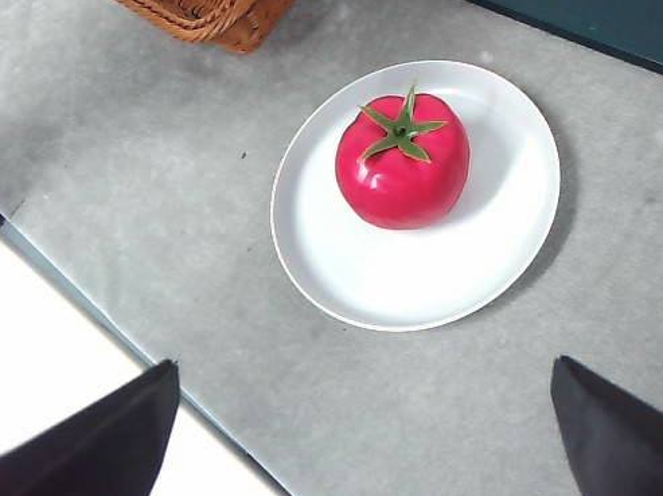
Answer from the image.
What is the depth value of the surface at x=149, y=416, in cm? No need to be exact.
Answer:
around 11 centimeters
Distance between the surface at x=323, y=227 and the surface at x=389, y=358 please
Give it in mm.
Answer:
around 99 millimeters
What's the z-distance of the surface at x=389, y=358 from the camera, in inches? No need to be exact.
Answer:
around 14 inches
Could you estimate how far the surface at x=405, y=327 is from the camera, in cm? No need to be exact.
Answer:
around 35 centimeters
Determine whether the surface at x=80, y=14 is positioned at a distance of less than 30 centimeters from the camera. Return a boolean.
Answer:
false
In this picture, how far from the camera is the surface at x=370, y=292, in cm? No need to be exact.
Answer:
around 38 centimeters
